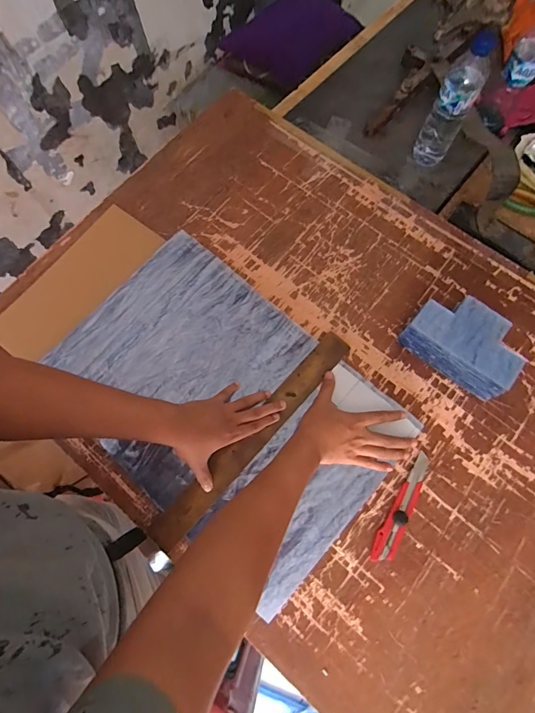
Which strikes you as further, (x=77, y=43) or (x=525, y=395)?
(x=77, y=43)

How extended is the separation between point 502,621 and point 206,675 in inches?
18.24

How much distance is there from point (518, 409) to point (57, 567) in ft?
2.228

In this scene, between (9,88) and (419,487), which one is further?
(9,88)

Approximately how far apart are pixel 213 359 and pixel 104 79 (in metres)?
0.864

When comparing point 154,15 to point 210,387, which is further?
point 154,15

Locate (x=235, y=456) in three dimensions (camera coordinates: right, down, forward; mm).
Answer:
(-51, 160, 581)

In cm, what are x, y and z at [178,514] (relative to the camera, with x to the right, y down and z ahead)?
(-13.7, 24.4, 55.6)

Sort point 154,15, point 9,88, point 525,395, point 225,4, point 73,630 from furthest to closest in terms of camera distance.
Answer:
point 225,4 > point 154,15 > point 9,88 > point 525,395 > point 73,630

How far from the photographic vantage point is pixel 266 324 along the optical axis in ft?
2.146

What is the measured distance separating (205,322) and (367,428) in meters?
0.332

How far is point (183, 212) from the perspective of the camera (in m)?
0.730

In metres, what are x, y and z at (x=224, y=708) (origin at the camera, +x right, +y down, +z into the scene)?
(-0.090, 0.727, 0.746)

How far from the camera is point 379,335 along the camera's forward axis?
2.127ft

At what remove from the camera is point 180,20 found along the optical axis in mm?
1009

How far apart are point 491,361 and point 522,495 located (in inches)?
8.45

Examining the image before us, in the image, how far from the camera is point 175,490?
57.5 centimetres

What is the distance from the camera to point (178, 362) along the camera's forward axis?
635mm

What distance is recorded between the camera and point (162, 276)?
2.230 feet

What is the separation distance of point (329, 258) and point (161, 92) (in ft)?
2.811

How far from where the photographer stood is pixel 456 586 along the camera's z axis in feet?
1.737

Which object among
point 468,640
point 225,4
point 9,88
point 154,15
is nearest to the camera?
point 468,640

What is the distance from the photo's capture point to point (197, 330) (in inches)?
25.57
